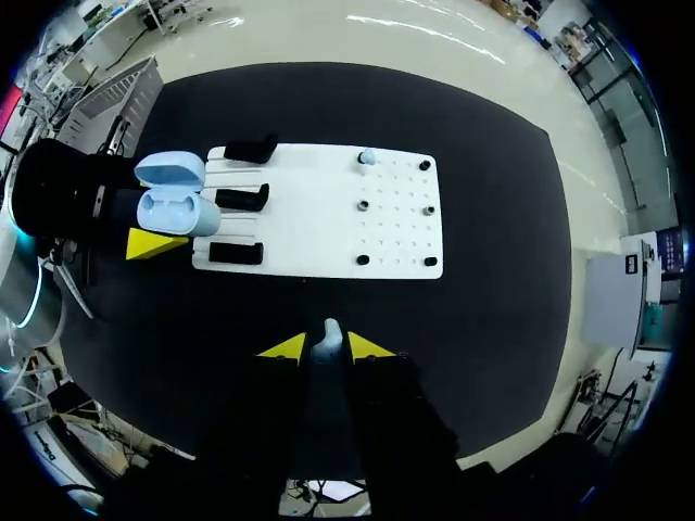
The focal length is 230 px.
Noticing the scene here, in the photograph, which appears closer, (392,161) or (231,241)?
(231,241)

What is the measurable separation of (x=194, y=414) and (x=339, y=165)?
389 millimetres

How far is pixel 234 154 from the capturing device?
0.742 feet

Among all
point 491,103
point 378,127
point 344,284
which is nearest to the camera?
point 344,284

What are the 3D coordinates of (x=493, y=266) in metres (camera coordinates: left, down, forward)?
(-0.218, 0.018, 0.260)

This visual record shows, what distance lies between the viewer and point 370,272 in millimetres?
247

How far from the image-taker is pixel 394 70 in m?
0.286

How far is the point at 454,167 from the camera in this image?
0.271 m

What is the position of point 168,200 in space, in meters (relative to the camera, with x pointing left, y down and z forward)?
(0.087, -0.028, 0.096)

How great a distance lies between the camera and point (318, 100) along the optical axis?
0.884ft

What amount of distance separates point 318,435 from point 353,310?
0.587 feet

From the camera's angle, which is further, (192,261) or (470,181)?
(470,181)

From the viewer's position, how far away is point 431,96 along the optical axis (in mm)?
284

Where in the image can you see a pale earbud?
(328, 333)

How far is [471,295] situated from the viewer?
25.4 centimetres

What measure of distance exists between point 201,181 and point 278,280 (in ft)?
0.531

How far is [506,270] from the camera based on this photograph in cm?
26.1

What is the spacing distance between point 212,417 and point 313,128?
411 mm
